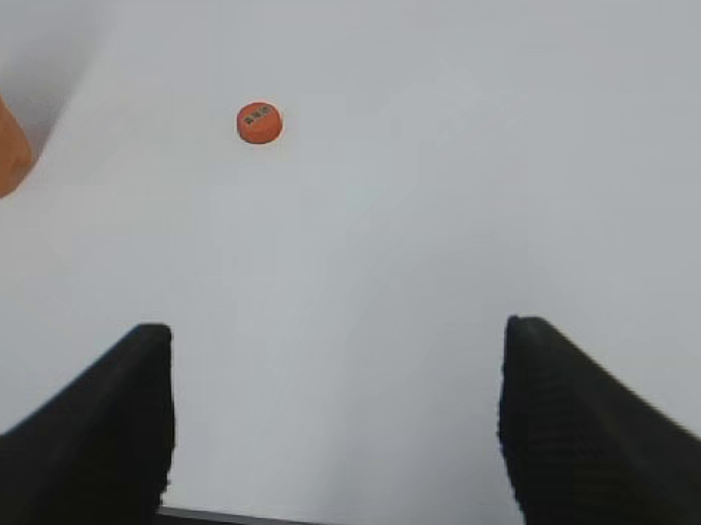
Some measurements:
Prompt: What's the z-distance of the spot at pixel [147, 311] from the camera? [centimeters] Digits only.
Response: 38.9

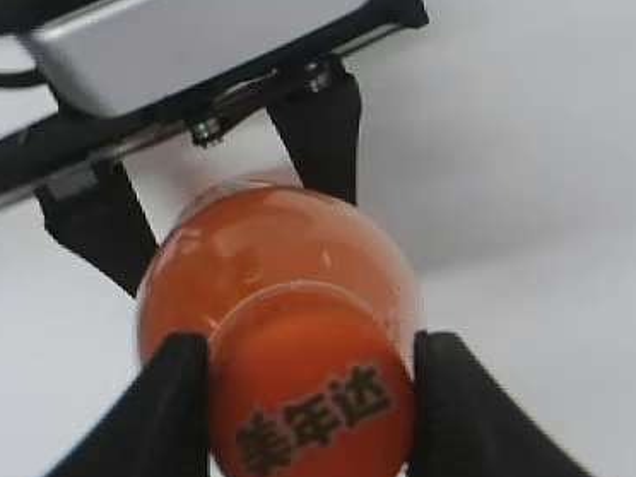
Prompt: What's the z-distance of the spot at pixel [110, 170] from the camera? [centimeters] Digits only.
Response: 25.7

